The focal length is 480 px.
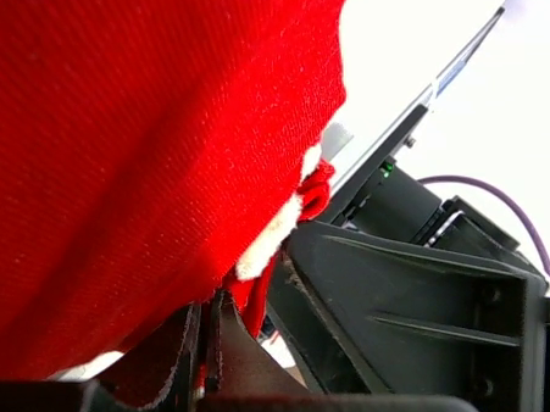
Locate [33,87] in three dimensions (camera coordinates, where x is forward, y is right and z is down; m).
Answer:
(0.060, -0.031, -0.016)

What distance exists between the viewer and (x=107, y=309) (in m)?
0.104

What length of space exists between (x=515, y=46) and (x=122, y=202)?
59.7 cm

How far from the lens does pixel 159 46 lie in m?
0.072

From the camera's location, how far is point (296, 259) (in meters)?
0.139

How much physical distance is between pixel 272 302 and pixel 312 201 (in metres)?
0.042

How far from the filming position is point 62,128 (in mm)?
68

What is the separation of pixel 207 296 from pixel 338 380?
2.76 inches

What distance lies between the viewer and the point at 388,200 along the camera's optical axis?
40.4cm

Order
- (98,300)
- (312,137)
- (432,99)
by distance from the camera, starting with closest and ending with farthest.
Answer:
(98,300)
(312,137)
(432,99)

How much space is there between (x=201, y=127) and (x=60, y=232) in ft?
0.106

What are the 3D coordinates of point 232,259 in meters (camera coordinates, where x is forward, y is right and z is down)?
(0.137, -0.012, 0.015)

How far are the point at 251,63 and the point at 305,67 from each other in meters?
0.021

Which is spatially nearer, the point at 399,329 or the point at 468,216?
the point at 399,329

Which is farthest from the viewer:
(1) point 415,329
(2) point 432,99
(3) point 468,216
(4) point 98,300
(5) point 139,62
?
(2) point 432,99

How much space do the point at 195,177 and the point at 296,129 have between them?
1.33 inches

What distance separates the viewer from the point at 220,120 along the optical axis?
94 millimetres

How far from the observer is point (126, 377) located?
0.075 meters

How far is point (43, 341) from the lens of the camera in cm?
9.4

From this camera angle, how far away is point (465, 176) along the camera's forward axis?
2.317 ft

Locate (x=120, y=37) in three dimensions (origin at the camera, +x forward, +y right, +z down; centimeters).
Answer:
(6.5, -2.1, -2.3)

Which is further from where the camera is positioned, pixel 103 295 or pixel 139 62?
pixel 103 295

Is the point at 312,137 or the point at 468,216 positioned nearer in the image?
the point at 312,137
